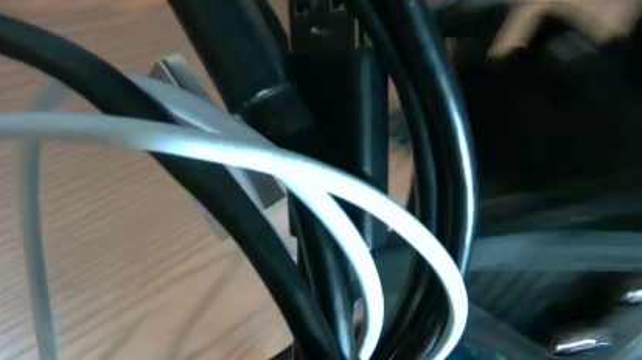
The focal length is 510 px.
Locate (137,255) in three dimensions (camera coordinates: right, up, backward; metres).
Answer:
(-0.111, -0.046, -0.303)

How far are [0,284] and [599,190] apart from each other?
252 millimetres

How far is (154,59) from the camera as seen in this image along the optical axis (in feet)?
0.970

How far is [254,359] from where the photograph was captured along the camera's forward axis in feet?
1.388

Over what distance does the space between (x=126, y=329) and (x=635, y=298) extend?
277mm

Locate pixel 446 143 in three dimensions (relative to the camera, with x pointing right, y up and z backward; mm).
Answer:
(20, 6, -82)

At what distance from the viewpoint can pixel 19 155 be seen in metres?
0.237

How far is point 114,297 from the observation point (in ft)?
0.960

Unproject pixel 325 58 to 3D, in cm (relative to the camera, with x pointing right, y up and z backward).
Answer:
(0.1, 2.1, -9.1)

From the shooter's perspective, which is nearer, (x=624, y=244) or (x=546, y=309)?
(x=624, y=244)

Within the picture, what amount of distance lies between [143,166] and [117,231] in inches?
1.61

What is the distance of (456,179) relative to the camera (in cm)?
8.5

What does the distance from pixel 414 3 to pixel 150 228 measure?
26.7 cm

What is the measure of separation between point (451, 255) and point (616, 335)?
0.059 metres

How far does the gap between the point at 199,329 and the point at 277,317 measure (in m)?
0.099

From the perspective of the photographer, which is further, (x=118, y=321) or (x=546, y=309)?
(x=118, y=321)

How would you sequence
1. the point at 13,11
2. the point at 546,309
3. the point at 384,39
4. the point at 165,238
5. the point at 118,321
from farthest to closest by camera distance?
the point at 165,238 > the point at 118,321 > the point at 13,11 > the point at 546,309 > the point at 384,39

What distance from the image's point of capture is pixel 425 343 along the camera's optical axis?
0.101 meters

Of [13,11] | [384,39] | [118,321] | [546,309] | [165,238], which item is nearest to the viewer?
[384,39]

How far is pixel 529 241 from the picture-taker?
0.102m

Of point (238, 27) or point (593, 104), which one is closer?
point (238, 27)

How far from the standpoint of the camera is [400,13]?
0.251ft

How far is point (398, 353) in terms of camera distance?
0.328 feet
